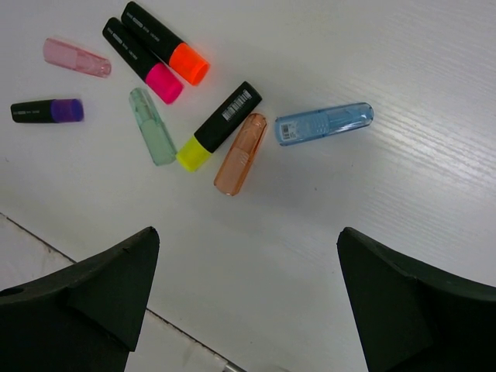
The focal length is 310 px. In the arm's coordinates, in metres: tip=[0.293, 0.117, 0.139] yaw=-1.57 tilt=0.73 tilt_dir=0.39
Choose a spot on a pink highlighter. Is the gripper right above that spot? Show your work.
Pink highlighter: pixel (64, 54)
Where the gripper would land: (301, 183)
Offset right in the picture: about -0.260 m
Offset up in the picture: about 0.134 m
Picture right, in the arm's axes = (cos(yaw), sin(yaw)) = (cos(-1.57), sin(-1.57)) = (0.001, -1.000)
Picture up, in the arm's axes = (-sin(yaw), cos(yaw)) = (1.000, 0.001)
Move = offset right * picture right + offset up * picture up = -0.260 * (0.001, -1.000) + 0.134 * (1.000, 0.001) = (0.134, 0.260) m
Target = tip + move = (0.293, 0.117) + (0.134, 0.260) = (0.427, 0.377) m
Length of the move = sqrt(0.134^2 + 0.260^2) = 0.292 m
Lined up (within 0.02 m)? 0.292 >= 0.02, so no
